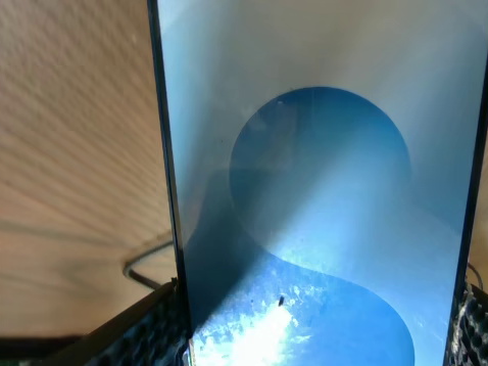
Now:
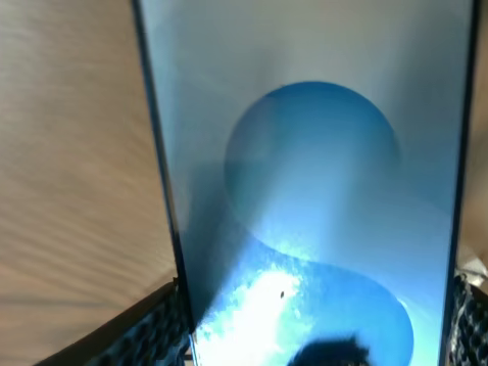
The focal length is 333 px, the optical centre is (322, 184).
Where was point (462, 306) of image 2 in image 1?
on the gripper
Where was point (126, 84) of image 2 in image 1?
hidden
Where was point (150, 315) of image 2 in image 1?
on the gripper
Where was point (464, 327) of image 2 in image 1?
on the gripper
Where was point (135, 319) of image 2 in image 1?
on the gripper
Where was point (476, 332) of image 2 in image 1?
on the gripper
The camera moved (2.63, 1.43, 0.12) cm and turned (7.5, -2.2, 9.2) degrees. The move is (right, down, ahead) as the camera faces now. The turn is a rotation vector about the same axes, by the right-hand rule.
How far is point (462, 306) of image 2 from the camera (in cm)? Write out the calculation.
Match in image 1: it moves with the camera, so can't triangulate
Estimated depth ≈ 8.5 cm
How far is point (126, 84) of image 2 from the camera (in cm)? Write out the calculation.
Match in image 1: hidden, so can't triangulate
Estimated depth ≈ 11.4 cm
